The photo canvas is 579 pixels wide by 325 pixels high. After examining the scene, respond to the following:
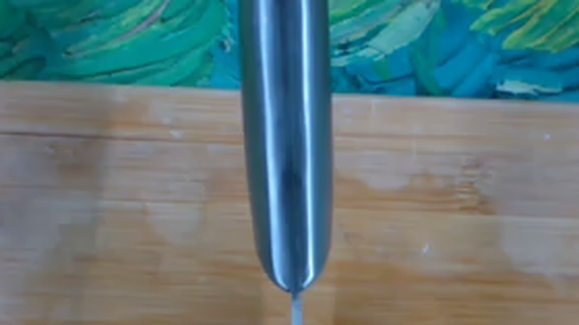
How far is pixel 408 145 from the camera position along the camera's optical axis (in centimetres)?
31.4

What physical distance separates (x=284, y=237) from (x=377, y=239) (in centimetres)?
14.7

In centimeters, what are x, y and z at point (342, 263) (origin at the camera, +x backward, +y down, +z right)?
(-31.1, 3.4, 1.8)

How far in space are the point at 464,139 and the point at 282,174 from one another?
161 millimetres

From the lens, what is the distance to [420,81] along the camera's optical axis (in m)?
0.325

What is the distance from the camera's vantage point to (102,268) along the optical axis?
31.2 cm

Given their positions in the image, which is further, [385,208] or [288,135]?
[385,208]

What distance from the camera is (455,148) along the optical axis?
313mm

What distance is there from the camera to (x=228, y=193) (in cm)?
31.4

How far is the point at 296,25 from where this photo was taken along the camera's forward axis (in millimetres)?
159

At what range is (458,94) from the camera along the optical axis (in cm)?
32.4

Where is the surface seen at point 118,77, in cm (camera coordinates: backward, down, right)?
(-32.7, -2.9, -5.9)

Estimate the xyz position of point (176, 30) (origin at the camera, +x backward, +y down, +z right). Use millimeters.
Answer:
(-327, -46, -39)

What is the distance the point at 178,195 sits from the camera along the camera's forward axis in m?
0.314

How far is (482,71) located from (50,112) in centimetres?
14.9

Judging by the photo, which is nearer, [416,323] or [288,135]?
[288,135]

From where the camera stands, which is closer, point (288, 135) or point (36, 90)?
point (288, 135)

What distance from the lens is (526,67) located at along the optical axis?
1.062ft

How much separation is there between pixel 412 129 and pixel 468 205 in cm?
3.2

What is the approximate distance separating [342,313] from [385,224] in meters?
0.033

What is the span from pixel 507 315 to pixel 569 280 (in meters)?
0.024
